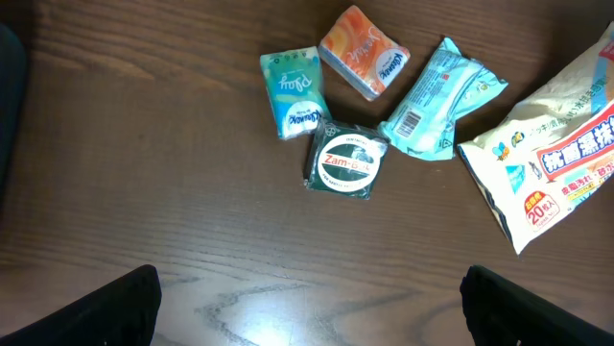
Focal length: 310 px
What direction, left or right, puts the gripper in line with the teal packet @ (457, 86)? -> right
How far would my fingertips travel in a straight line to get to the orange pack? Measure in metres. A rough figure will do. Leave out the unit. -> 0.24
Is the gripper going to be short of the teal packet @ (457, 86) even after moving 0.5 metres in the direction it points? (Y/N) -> N
